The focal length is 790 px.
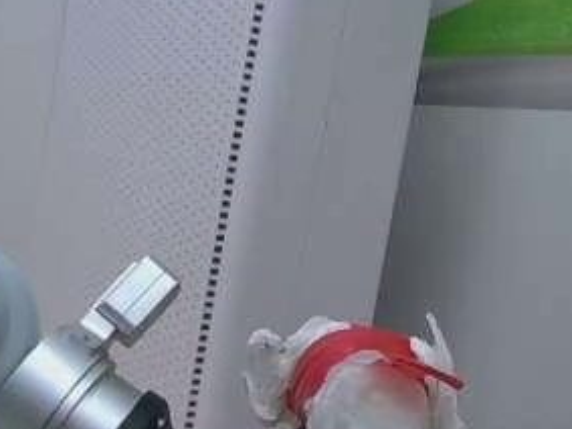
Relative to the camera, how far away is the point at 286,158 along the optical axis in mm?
983

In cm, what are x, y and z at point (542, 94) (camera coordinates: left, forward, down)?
(-40.4, 124.4, -18.8)

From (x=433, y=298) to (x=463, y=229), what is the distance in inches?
5.21

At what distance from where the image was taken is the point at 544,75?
4.084 feet

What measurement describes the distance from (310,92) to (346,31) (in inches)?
3.80

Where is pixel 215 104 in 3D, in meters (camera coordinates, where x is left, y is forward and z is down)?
(0.086, 0.998, -0.134)

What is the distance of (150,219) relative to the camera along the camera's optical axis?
3.547ft

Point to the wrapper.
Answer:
(360, 399)

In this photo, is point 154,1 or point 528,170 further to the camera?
point 528,170

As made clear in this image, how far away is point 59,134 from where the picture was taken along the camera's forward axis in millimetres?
1322

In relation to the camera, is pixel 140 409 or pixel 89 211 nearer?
pixel 140 409

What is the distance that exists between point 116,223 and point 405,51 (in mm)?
474

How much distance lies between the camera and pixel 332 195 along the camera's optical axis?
104.4cm

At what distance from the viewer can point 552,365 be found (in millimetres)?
1171

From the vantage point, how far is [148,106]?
1115 millimetres

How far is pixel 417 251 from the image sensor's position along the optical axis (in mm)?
1403

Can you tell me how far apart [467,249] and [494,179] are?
0.125 m

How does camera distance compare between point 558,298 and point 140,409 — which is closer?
point 140,409
